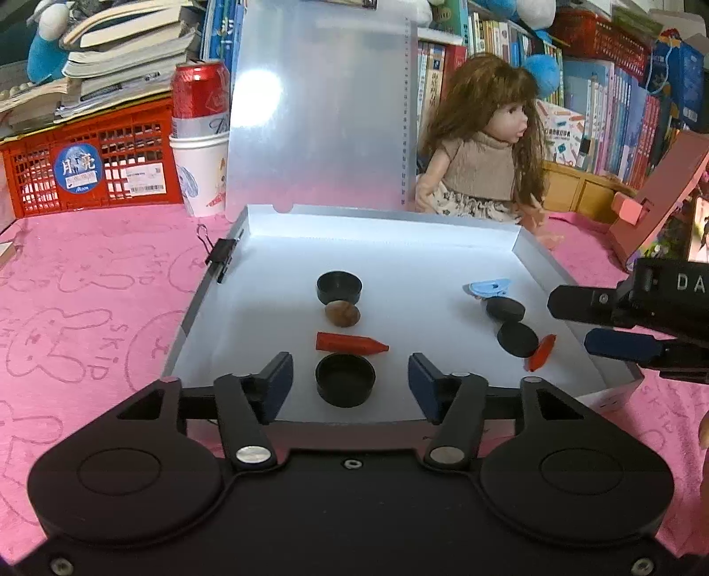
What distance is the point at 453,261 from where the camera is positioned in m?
0.310

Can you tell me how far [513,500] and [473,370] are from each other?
170mm

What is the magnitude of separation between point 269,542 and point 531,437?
0.187 feet

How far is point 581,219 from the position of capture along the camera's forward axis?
47.2 cm

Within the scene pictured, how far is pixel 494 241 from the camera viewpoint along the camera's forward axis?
33.9cm

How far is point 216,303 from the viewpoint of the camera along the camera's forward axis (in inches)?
8.65

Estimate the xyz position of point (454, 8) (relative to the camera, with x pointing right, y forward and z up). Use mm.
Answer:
(150, 347, 396)

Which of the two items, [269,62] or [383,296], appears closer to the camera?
[383,296]

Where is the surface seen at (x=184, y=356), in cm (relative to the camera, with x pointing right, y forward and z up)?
(-9.2, 16.2, -4.3)

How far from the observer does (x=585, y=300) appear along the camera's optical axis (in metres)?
0.127

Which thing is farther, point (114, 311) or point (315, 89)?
point (315, 89)

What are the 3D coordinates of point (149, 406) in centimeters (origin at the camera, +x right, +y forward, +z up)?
(-5.8, 7.7, -3.7)

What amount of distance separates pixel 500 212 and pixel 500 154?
3.13 inches

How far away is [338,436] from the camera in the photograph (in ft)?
0.453

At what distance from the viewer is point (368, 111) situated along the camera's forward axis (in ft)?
1.186

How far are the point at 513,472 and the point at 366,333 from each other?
0.572 ft

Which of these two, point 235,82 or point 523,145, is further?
point 523,145

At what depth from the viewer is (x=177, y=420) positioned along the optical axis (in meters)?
0.068

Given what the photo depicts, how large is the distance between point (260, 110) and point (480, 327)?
12.51 inches

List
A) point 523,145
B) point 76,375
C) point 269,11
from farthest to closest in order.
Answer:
1. point 523,145
2. point 269,11
3. point 76,375

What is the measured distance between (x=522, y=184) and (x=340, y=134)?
236 mm

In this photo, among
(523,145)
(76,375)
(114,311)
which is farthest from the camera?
(523,145)

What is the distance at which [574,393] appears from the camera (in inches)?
7.34
